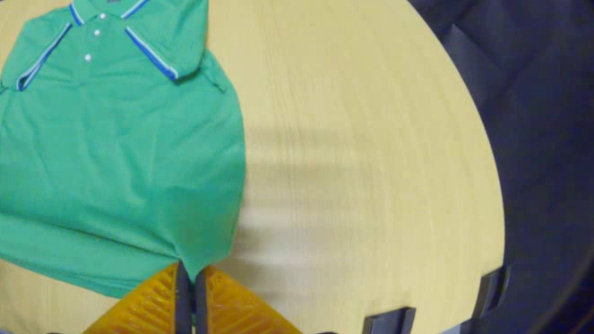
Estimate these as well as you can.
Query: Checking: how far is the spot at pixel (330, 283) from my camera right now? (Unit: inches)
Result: Its depth is about 9.8 in.
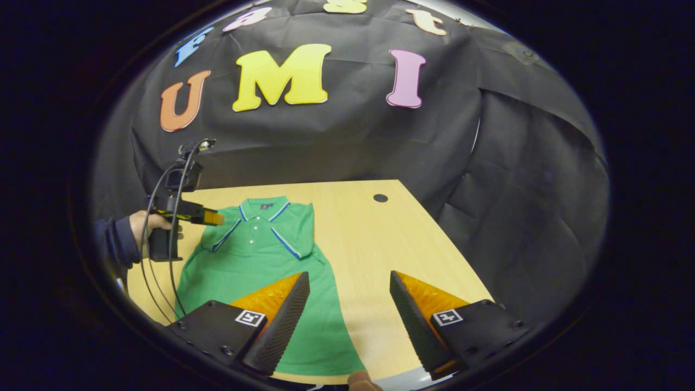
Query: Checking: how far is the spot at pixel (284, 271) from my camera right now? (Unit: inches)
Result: Its depth is about 12.8 in.
